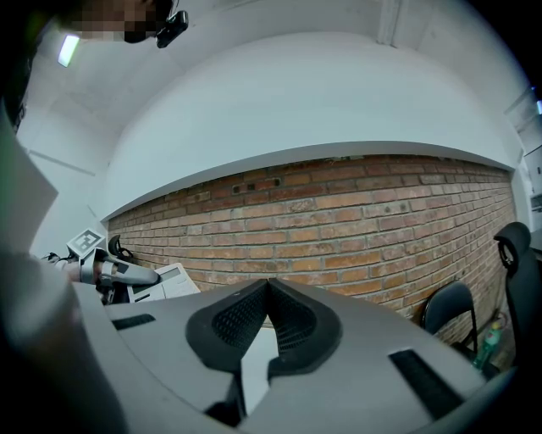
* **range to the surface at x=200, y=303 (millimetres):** 61
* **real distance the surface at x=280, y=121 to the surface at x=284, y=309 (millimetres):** 552
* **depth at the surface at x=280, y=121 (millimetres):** 427
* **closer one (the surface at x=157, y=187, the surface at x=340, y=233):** surface at x=340, y=233
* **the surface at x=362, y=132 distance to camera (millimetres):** 347
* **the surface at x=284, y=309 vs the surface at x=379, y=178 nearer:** surface at x=284, y=309
